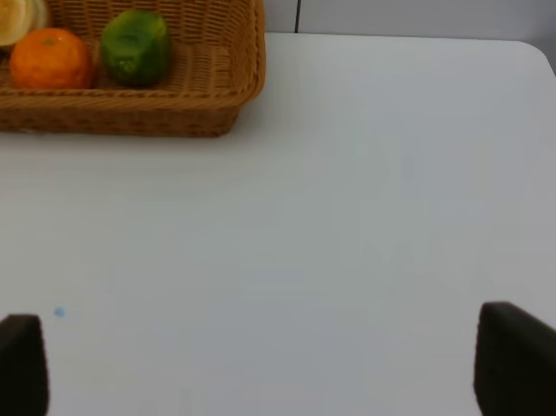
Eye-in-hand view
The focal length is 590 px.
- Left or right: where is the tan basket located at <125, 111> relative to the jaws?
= left
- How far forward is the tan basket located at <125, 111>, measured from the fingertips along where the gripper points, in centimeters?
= 38
